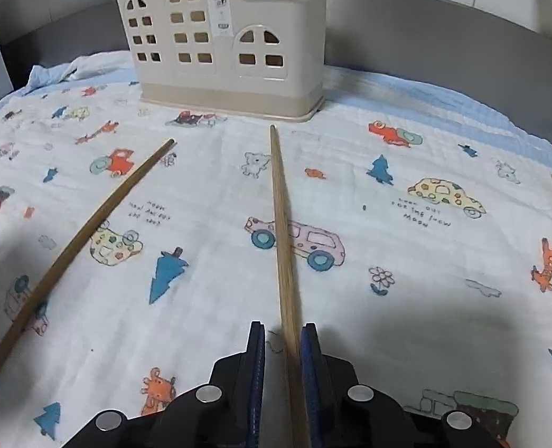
Input: Need to know if the spot at 383,206 is further from the camera than the spot at 333,105. Yes or no?
Output: no
Input: What's the range from the camera to the spot at 240,359? [inches]
Output: 3.7 in
Input: How far is the spot at 338,70 from me, looking through this camera? [inches]
Output: 12.6 in
Input: If you measured from the camera, how much farther would the spot at 254,57 be than the spot at 308,194? [inches]
Output: 1.4 in
Input: How far is the spot at 432,318 from me, looking through this camera? [inches]
Output: 5.3 in
